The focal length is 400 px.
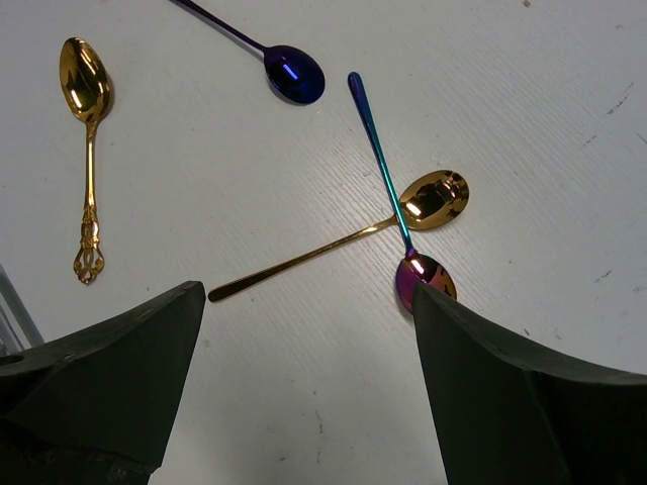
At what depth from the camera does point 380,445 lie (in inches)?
10.89

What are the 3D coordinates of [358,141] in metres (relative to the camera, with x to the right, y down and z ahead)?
(0.028, -0.085, 0.317)

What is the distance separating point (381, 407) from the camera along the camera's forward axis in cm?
28.1

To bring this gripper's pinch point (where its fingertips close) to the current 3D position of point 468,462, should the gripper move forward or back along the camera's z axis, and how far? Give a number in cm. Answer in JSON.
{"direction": "back", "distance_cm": 5.6}

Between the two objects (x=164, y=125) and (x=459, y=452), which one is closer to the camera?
(x=459, y=452)

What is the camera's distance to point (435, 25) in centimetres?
32.8

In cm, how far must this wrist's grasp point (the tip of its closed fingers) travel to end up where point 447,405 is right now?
6.3

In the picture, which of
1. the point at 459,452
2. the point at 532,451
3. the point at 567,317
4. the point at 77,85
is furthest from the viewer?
the point at 77,85

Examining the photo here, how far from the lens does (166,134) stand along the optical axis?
334 millimetres

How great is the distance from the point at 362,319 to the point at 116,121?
0.269m

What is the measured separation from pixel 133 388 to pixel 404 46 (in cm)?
32.8

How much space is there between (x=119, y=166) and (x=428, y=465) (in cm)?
33.5

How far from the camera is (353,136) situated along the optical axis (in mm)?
318

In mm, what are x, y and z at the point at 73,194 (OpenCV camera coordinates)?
(-213, -46, 333)

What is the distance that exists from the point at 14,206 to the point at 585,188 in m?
0.465

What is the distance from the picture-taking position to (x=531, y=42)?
1.042 feet

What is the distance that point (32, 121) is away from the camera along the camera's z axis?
349mm

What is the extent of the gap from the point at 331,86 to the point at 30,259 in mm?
289

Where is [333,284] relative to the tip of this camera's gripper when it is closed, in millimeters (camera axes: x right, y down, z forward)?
(13, 10, 150)

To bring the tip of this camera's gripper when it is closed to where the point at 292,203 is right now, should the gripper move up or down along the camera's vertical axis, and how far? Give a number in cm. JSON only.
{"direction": "up", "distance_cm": 5.2}

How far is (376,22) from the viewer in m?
0.334

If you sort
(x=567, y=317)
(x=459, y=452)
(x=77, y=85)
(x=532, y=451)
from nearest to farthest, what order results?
(x=532, y=451) < (x=459, y=452) < (x=567, y=317) < (x=77, y=85)

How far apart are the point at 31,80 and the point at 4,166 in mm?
83

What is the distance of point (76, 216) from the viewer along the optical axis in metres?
0.329

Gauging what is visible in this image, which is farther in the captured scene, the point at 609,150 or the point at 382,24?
the point at 382,24

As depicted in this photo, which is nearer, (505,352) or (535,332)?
(505,352)

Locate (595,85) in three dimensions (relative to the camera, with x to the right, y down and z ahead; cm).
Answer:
(21.3, -12.8, 30.7)
